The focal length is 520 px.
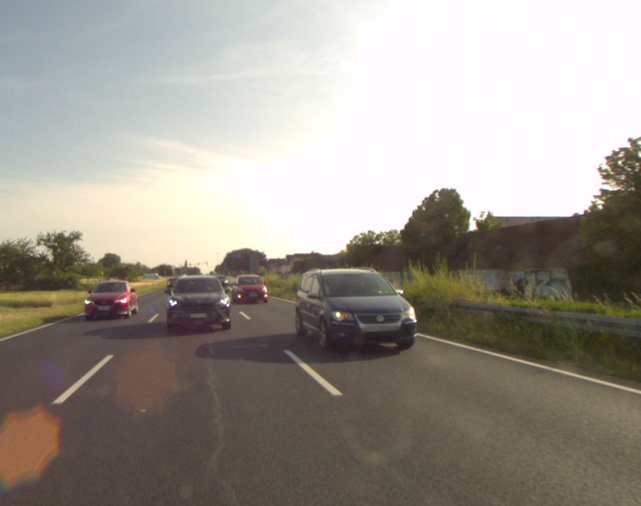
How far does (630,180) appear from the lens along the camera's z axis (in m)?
33.5

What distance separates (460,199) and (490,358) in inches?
2117

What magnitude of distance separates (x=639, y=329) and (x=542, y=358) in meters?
1.47

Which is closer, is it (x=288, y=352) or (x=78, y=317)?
(x=288, y=352)

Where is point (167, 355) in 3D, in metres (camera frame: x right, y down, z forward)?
(-3.33, 2.19, 10.46)

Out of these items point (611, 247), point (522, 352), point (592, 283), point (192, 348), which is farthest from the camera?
point (592, 283)

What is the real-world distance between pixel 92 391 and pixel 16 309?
29.5m

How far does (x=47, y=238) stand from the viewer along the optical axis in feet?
215

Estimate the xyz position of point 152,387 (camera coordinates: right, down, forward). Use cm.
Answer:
(-261, 206, 741)

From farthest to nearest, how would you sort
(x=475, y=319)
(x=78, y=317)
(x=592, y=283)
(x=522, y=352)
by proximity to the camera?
(x=592, y=283) > (x=78, y=317) > (x=475, y=319) > (x=522, y=352)

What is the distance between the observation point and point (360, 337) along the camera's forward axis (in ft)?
43.5

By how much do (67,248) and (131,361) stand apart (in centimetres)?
6231

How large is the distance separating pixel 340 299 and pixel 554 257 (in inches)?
1433

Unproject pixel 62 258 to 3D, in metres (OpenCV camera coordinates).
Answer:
(-38.64, 0.68, 70.09)

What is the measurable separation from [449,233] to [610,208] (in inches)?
1021

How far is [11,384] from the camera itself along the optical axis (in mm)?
7424

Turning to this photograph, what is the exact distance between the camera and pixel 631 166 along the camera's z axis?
34.9 metres

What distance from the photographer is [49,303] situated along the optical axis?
32.9 metres

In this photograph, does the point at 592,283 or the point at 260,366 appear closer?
the point at 260,366

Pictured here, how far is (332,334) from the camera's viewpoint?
11.8 meters

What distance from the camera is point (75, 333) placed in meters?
14.7

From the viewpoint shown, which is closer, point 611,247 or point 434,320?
point 434,320

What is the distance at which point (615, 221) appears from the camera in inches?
1319
